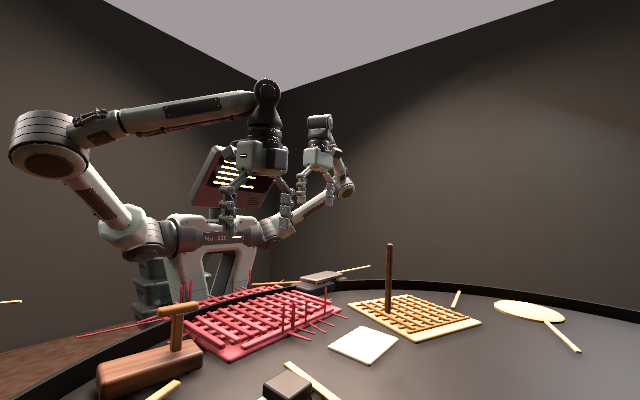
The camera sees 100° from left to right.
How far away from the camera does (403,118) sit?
255.5 centimetres

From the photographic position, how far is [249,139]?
0.467 m

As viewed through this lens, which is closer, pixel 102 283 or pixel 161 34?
pixel 102 283

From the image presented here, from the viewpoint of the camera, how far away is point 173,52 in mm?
2559

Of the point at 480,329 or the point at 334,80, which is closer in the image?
the point at 480,329

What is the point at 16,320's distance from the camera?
179.4 cm

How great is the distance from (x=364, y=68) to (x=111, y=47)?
7.435 ft

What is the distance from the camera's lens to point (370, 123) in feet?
9.086

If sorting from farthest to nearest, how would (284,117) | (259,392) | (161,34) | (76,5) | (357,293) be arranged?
(284,117) > (161,34) > (76,5) > (357,293) > (259,392)

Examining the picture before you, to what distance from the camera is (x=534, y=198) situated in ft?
6.289

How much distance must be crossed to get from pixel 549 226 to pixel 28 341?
364.9 cm

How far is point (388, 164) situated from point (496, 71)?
3.604 ft

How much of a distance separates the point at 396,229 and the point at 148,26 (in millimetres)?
2880

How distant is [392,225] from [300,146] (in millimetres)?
1525

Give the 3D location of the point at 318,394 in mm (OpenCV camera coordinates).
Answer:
(-2, 271, 376)

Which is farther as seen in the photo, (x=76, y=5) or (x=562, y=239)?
(x=76, y=5)

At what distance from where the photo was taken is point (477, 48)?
2206 mm

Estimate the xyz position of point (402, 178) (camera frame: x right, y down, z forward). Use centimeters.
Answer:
(77.1, -20.1, 252.2)

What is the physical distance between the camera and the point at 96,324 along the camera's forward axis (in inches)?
83.69

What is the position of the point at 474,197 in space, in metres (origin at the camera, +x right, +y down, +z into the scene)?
(1.229, -0.020, 2.148)

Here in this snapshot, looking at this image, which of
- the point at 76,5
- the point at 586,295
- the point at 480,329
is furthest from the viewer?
the point at 76,5

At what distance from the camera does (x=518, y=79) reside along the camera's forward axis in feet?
6.633

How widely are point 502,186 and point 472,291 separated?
145.6 centimetres
